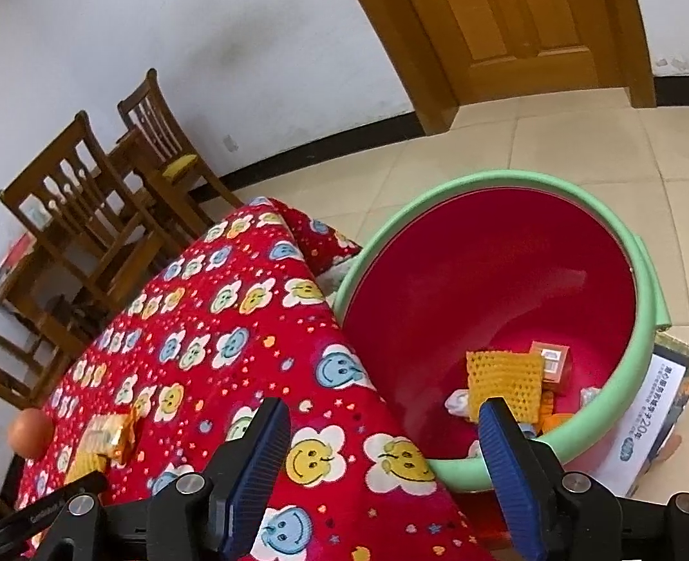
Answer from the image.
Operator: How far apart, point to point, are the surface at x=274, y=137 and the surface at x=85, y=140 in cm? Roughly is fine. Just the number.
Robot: 108
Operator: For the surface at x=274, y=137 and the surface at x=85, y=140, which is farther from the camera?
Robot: surface at x=274, y=137
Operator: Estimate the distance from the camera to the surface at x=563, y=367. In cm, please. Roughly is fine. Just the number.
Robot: 37
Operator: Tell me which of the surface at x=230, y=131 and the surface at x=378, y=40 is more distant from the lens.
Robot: surface at x=230, y=131
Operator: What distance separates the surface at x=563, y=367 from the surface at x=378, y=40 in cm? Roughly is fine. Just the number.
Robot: 144
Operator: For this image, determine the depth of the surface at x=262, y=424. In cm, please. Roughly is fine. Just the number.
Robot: 10
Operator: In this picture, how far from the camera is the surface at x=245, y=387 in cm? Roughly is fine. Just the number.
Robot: 25
